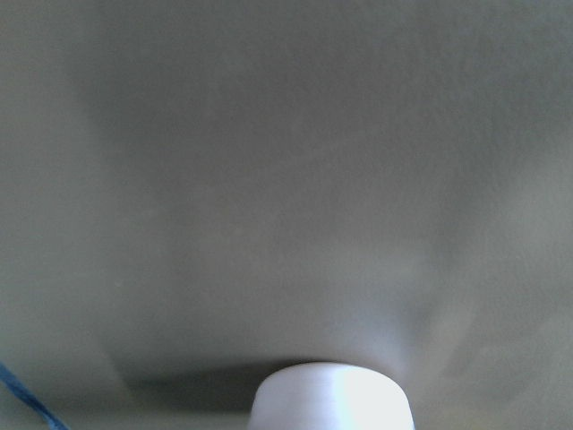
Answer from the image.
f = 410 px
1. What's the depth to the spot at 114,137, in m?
Estimated at 0.083 m.
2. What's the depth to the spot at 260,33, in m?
Estimated at 0.066 m.
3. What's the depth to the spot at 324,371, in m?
Estimated at 0.135 m.
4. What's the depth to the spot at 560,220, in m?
Estimated at 0.091 m.
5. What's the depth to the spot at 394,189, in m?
Estimated at 0.088 m.
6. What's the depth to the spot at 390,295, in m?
Estimated at 0.116 m.
